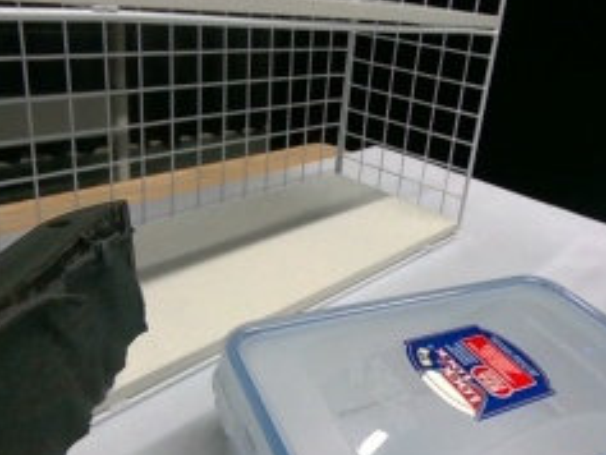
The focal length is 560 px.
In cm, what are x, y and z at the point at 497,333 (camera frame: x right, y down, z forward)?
(9.1, 4.9, 25.2)

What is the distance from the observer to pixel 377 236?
0.46m

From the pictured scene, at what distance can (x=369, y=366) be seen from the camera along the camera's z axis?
227 mm

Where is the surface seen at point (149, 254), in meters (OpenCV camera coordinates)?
(-0.106, 0.018, 0.404)

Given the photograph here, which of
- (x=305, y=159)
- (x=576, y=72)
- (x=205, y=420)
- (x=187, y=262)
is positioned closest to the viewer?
(x=205, y=420)

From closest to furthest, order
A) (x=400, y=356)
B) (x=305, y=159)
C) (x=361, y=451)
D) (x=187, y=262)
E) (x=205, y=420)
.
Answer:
(x=361, y=451) → (x=400, y=356) → (x=205, y=420) → (x=187, y=262) → (x=305, y=159)

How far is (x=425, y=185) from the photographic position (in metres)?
0.62

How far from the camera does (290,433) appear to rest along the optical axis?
0.20 m

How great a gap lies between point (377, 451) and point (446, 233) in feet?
1.08

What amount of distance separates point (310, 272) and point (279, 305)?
0.05m

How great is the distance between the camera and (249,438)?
21.1cm

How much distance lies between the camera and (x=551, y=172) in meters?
1.22

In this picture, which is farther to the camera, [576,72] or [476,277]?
[576,72]

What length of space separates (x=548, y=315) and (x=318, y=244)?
204 millimetres

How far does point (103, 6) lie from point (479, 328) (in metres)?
0.21

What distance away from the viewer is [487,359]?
235 mm

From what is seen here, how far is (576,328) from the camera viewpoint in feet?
0.86

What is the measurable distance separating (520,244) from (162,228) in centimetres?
31.8

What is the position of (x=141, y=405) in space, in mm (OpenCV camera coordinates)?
(-80, 89, 291)

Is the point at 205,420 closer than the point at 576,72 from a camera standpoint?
Yes

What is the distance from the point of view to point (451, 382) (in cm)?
22.0

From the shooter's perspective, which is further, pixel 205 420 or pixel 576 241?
pixel 576 241

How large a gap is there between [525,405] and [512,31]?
1.18m
